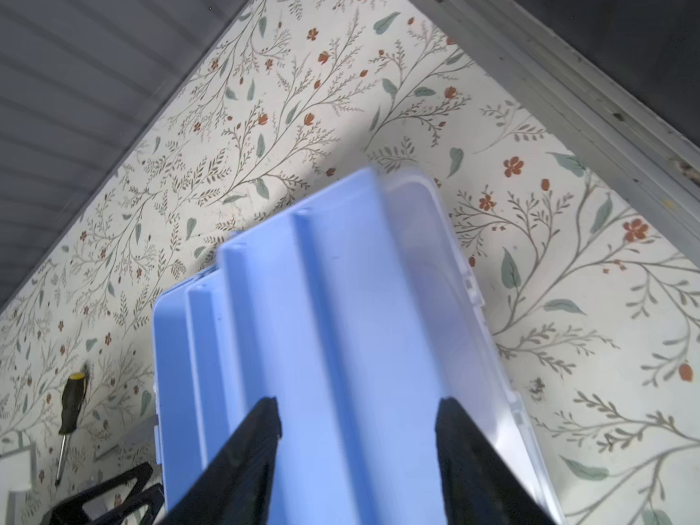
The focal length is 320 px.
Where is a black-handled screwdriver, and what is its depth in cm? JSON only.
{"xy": [77, 384], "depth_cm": 47.1}
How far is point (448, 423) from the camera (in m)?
0.082
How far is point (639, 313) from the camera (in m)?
0.224
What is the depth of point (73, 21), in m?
0.413
